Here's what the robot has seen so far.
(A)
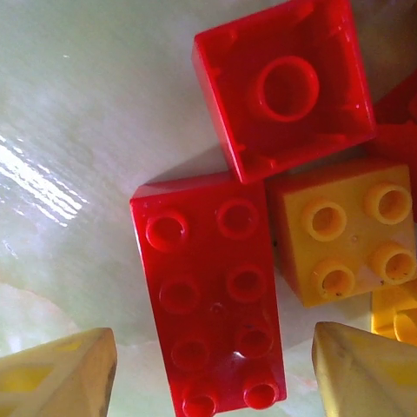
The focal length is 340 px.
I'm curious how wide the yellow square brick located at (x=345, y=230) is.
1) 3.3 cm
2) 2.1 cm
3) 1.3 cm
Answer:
1
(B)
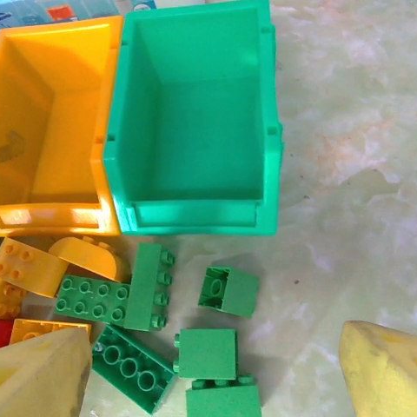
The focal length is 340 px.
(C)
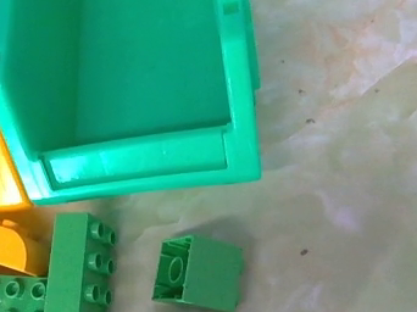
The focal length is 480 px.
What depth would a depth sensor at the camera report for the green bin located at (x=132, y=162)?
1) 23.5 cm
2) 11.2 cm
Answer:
1
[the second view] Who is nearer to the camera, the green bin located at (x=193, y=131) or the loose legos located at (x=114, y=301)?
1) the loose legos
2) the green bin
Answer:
1
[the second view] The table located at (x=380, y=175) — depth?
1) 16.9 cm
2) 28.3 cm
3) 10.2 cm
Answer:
2
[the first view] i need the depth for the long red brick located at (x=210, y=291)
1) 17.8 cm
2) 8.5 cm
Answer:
2
